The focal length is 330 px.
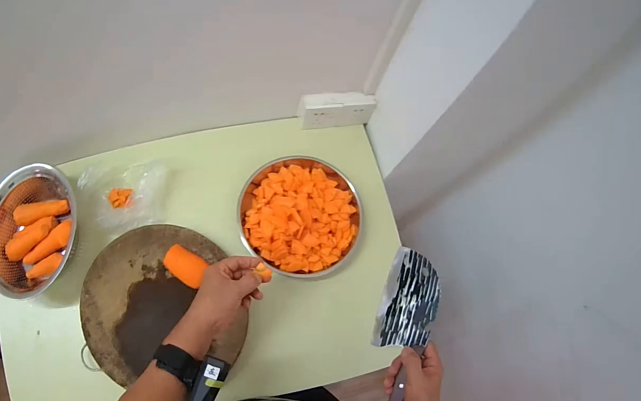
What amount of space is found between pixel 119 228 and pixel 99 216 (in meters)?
0.05

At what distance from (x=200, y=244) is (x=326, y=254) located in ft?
0.78

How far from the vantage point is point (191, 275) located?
0.52m

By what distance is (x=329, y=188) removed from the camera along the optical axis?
0.66 metres

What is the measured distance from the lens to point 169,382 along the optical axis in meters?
0.30

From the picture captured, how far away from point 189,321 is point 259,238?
0.812ft

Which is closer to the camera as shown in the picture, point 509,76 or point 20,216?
point 509,76

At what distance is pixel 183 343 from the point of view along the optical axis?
1.139ft

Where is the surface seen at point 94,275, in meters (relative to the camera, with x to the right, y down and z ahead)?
(-0.426, 0.138, 0.495)

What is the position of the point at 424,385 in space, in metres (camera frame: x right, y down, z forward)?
(0.151, 0.246, 0.376)

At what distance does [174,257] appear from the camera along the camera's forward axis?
524 mm

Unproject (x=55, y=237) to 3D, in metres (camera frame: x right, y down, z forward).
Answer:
(-0.529, 0.064, 0.490)

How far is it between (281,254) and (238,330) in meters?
0.16

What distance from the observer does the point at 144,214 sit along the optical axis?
0.57 meters

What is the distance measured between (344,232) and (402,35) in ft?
1.29

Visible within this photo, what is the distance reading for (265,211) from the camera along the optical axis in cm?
60.0

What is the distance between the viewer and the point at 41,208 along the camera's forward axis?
0.51 m

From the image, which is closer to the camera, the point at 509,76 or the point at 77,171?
the point at 509,76

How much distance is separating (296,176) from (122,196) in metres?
0.36

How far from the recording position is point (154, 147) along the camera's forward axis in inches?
25.16
